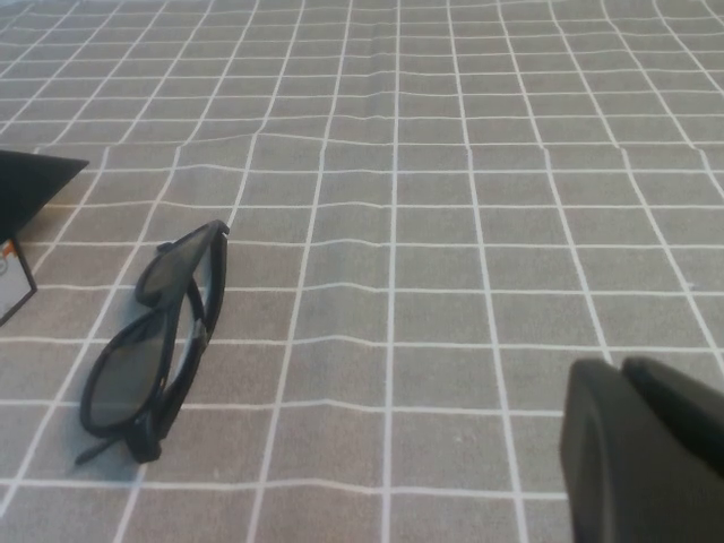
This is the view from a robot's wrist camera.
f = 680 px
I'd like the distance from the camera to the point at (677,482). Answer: 7.4 cm
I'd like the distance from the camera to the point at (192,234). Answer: 38.7 cm
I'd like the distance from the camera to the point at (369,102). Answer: 54.7 cm
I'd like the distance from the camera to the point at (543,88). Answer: 56.3 cm
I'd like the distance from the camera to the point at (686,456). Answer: 8.1 cm
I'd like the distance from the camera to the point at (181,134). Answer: 50.8 cm
